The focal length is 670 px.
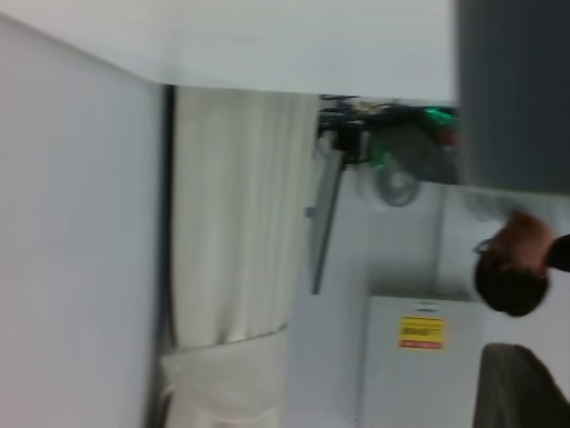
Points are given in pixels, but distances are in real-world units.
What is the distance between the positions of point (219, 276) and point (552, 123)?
2.717 ft

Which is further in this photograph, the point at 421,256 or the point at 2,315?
the point at 421,256

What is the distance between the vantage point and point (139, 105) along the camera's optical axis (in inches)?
30.29

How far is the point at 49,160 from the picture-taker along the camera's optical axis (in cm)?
56.1

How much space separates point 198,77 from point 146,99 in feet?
0.358

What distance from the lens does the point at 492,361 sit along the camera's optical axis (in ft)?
0.384

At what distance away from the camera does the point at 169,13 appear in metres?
0.402

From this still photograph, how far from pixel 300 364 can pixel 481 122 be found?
377.2cm

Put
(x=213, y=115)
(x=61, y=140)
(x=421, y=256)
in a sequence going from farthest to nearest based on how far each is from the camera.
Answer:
(x=421, y=256)
(x=213, y=115)
(x=61, y=140)

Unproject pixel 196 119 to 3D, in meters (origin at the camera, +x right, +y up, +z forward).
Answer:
(-0.115, 0.122, 0.871)

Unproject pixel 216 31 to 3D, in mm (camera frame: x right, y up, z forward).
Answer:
(-45, 120, 442)

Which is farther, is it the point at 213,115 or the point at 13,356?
the point at 213,115

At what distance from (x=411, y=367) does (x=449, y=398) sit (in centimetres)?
25.9

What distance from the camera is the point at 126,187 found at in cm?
75.2

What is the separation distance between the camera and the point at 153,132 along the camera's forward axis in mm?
832

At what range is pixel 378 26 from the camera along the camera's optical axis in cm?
39.7

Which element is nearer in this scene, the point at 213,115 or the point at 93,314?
the point at 93,314

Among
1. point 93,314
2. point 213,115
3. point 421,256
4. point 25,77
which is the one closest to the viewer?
point 25,77

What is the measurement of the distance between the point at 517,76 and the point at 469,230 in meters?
3.558

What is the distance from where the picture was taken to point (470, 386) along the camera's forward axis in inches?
143.36

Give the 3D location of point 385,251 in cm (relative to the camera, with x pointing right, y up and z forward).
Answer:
(53.3, -20.2, 360.6)

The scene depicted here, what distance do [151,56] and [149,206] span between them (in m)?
0.312

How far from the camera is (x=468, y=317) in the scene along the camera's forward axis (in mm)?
3586
